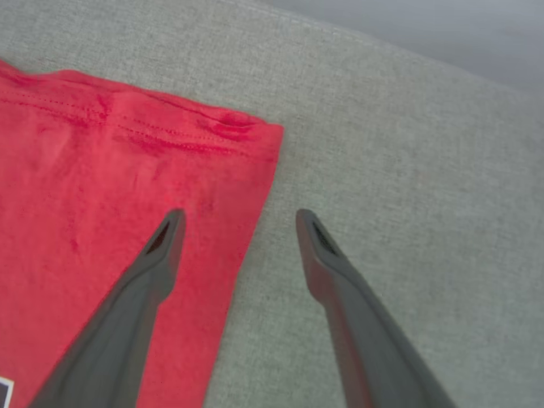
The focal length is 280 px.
[request] Need depth of the point at (106, 209) from the camera. Roughly is fine.
[reply] I'd say 138 mm.
[request] Please report the distance between the lens and the point at (404, 301). Roughly is fine.
[reply] 162 mm, roughly.
[request] how far away is the point at (326, 114) from the camera in this shot
Roughly is fine.
[reply] 170 mm.
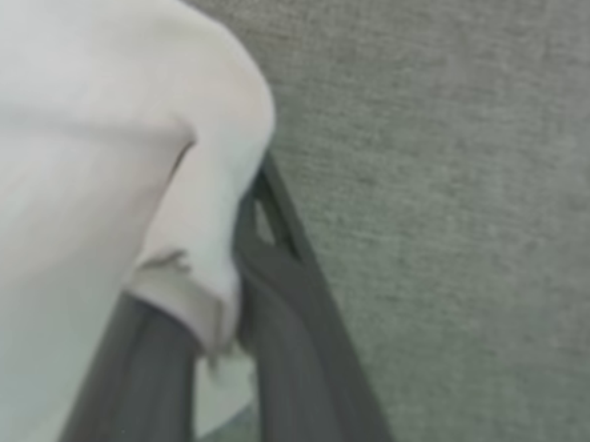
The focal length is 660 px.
[request] Need depth of the point at (21, 225) from the camera. Roughly is fine.
[reply] I'd say 106 mm.
[request] Please report the distance between the lens and the point at (426, 249). Roughly is fine.
[reply] 123 mm, roughly.
[request] how far away is the point at (553, 191) from the camera in this shot
Roughly is fine.
[reply] 128 mm.
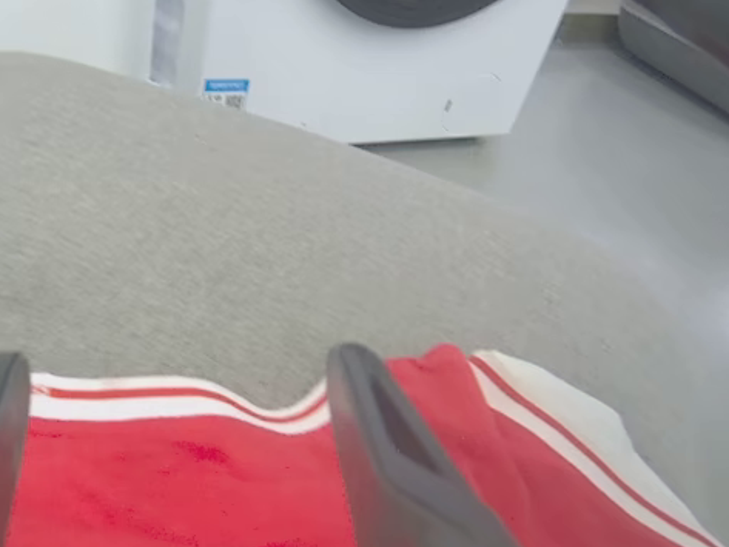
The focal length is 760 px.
[request] Need depth of the point at (94, 145) from the camera. Roughly is fine.
[reply] I'd say 444 mm.
[request] Please report the distance between the lens and the point at (97, 173). Roughly is fine.
[reply] 413 mm, roughly.
[request] how far away is the point at (595, 310) from the camera in this shot
Roughly is fine.
[reply] 423 mm.
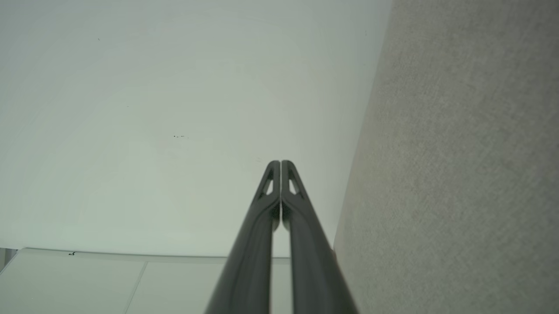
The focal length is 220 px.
[request] Need depth of the point at (417, 11) from the camera. Roughly is fine.
[reply] I'd say 214 mm.
[request] Please report the distance between the lens and the point at (436, 159). Roughly is fine.
[reply] 186 mm, roughly.
[request] how far away is the point at (442, 96) from the camera in this shot
Roughly is fine.
[reply] 179 mm.
